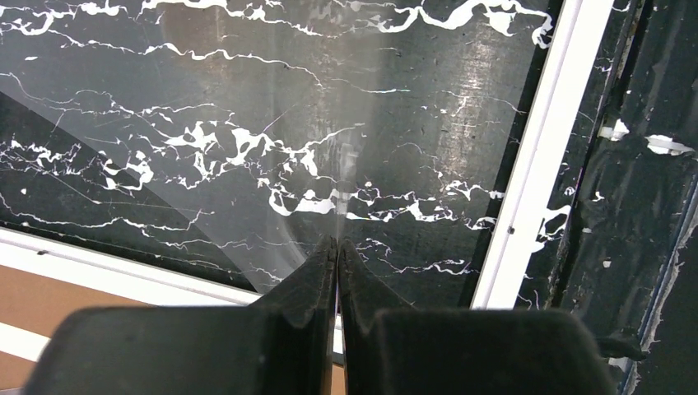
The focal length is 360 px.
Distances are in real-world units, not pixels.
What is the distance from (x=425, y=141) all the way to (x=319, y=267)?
17.2 centimetres

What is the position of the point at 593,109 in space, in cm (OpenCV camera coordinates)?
(17.2, -6.3, 24.2)

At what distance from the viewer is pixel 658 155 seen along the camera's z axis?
0.24 meters

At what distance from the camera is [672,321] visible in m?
0.26

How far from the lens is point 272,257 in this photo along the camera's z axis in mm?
273

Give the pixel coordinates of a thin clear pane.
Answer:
[206,123]

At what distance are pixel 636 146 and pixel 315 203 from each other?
0.23 meters

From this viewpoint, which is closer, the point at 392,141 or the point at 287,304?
the point at 287,304

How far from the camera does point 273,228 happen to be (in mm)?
269

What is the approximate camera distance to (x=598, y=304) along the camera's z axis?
263mm

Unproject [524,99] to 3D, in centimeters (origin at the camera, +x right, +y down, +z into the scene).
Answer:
(12.6, -7.0, 24.4)

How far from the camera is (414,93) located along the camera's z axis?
24.8 cm

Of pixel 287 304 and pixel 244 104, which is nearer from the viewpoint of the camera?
pixel 287 304

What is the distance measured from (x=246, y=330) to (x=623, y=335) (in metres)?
0.33

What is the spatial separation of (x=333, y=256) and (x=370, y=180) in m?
0.15

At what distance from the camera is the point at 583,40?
8.39 inches

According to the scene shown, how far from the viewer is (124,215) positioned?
0.907 ft
